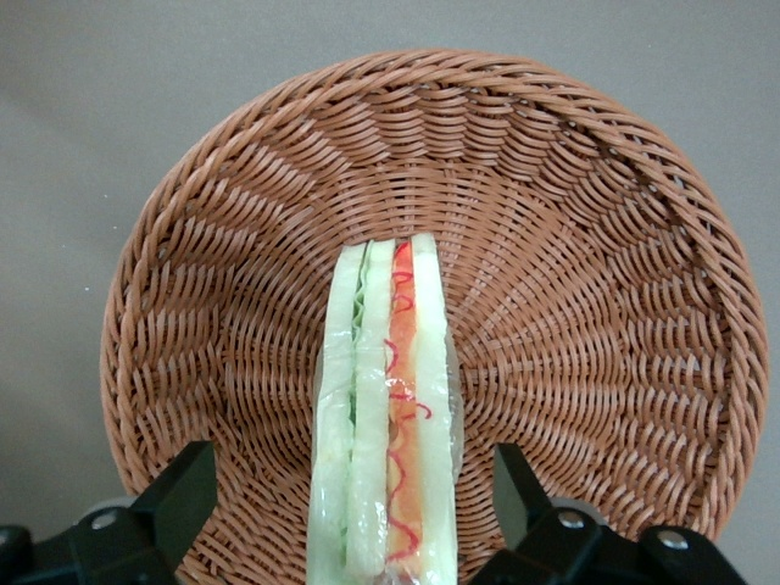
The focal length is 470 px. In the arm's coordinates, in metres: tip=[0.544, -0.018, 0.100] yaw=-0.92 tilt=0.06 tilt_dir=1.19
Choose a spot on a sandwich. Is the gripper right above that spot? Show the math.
Sandwich: at (386, 414)
Going straight down, the gripper lands at: (358, 450)
Offset right in the picture: about 0.009 m
Offset up in the picture: about 0.009 m
Picture right, in the arm's axes = (cos(yaw), sin(yaw)) = (cos(-0.92), sin(-0.92)) = (0.606, -0.796)
Picture up, in the arm's axes = (-sin(yaw), cos(yaw)) = (0.796, 0.606)
Move = offset right * picture right + offset up * picture up = 0.009 * (0.606, -0.796) + 0.009 * (0.796, 0.606) = (0.013, -0.002) m
New position = tip + move = (0.544, -0.018) + (0.013, -0.002) = (0.557, -0.020) m
Distance to move = sqrt(0.013^2 + (-0.002)^2) = 0.013 m
Lined up (within 0.02 m)? 0.013 < 0.02, so yes
